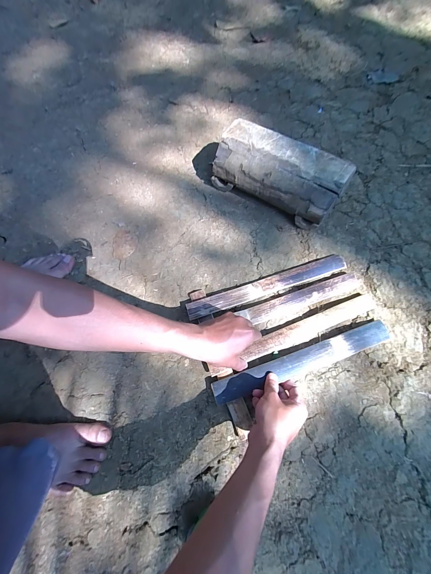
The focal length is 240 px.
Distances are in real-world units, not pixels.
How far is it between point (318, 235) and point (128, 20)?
1.320 m

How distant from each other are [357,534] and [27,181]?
3.533 ft

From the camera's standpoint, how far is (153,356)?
480 millimetres

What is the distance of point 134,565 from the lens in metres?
0.377

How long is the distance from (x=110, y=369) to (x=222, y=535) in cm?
32.0

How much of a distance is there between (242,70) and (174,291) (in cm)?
80.5

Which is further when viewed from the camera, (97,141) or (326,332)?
(97,141)

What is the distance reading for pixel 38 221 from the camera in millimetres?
634

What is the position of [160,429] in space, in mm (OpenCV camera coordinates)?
(-98, 255, 434)

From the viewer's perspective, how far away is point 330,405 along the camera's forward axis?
44.3 cm

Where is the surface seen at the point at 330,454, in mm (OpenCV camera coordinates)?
(198, 289, 418)

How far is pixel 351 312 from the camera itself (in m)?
0.489

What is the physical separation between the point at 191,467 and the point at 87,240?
0.534 metres

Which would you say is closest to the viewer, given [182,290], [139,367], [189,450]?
[189,450]

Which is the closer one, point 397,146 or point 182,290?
point 182,290

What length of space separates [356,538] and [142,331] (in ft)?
1.506

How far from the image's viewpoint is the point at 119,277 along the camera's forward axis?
548 mm

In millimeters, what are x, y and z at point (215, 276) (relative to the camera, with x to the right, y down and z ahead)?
(0, -24, 540)

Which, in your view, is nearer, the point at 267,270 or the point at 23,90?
the point at 267,270

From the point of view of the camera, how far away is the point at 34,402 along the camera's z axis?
0.454 m

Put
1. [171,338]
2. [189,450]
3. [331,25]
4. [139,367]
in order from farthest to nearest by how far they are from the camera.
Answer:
[331,25] → [139,367] → [189,450] → [171,338]

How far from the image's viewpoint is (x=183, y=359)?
0.475m

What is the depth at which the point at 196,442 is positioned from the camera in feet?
1.414
